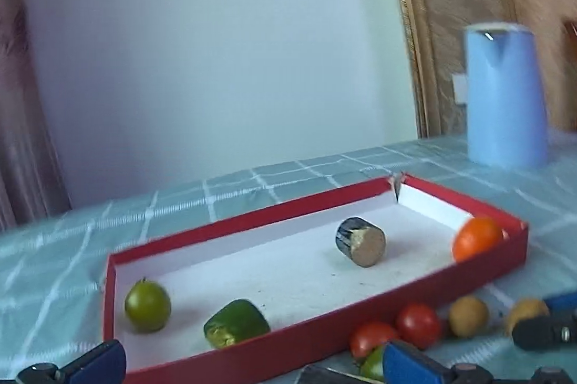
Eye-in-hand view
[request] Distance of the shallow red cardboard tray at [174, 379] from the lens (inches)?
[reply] Its depth is about 7.5 inches.
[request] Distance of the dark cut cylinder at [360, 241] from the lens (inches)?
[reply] Its depth is about 11.8 inches.
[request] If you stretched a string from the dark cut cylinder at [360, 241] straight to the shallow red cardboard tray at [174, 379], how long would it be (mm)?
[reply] My estimate is 181 millimeters.
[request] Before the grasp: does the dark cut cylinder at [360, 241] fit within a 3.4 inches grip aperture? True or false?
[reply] True.
